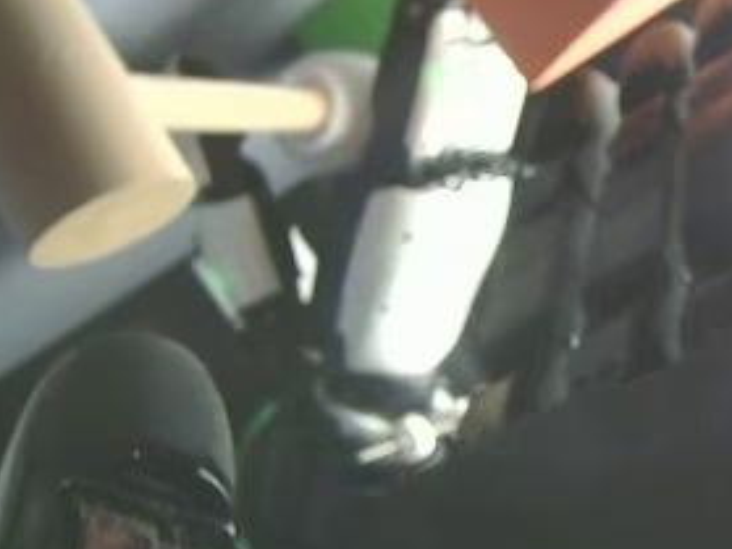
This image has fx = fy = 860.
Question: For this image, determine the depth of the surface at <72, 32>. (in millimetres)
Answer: ~222 mm

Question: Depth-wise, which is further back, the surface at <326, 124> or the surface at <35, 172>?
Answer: the surface at <326, 124>

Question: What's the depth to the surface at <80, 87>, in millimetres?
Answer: ~217 mm

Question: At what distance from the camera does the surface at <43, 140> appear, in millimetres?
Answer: ~211 mm

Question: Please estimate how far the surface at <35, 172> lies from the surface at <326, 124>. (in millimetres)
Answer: ~145 mm

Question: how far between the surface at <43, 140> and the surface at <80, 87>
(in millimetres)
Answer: ~15 mm

